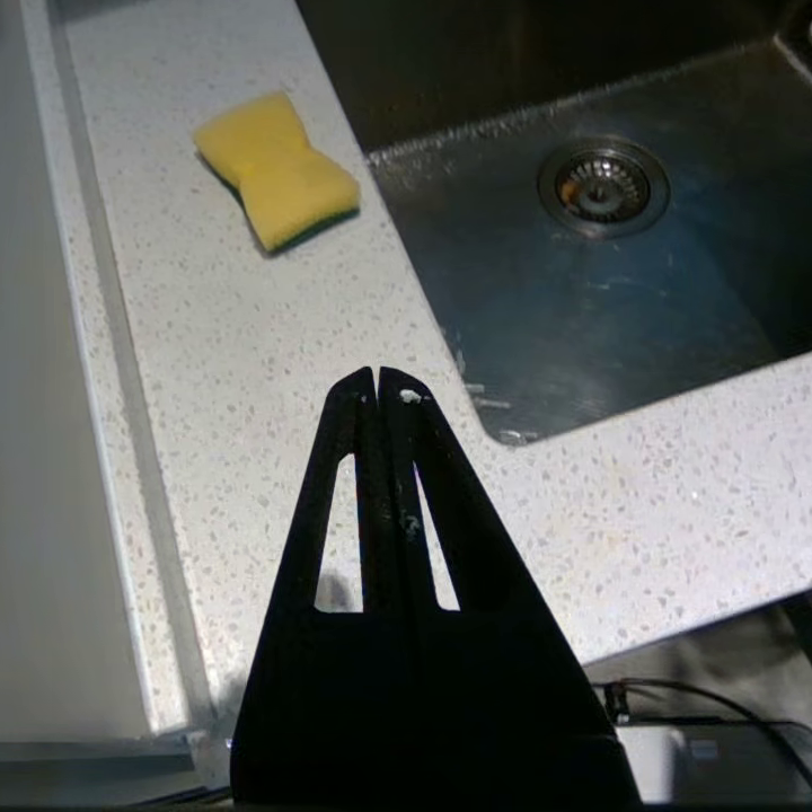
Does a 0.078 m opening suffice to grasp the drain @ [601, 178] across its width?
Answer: No
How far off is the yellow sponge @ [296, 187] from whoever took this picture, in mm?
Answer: 386 mm
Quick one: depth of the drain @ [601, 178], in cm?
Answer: 67.8 cm
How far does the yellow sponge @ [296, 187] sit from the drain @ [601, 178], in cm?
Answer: 41.1 cm
